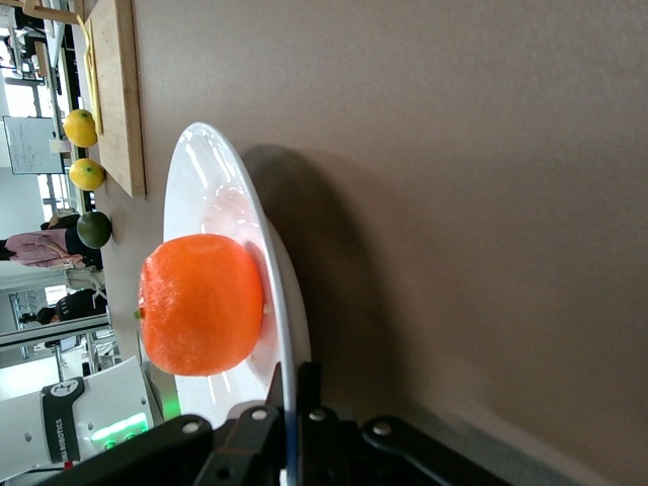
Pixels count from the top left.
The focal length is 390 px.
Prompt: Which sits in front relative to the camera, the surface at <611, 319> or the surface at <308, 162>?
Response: surface at <611, 319>

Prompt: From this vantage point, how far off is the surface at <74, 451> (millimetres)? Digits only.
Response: 558

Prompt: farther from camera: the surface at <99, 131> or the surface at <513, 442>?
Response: surface at <99, 131>

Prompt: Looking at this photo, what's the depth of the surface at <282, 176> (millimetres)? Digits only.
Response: 199

